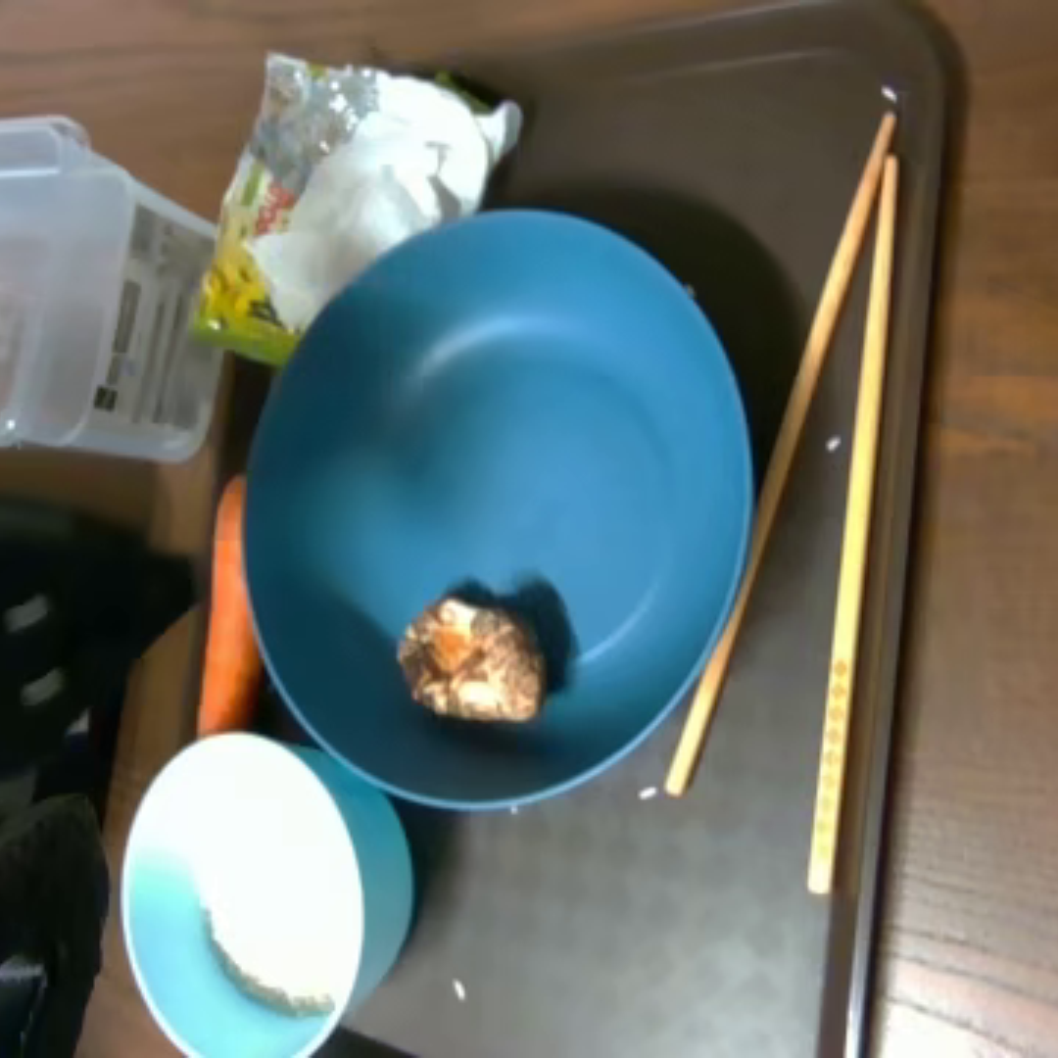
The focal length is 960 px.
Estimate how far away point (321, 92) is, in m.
0.392
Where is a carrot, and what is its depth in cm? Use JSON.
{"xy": [230, 680], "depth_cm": 39.8}
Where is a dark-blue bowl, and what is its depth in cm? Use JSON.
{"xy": [504, 439], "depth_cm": 37.2}
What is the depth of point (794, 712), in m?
0.313
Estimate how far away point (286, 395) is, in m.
0.365
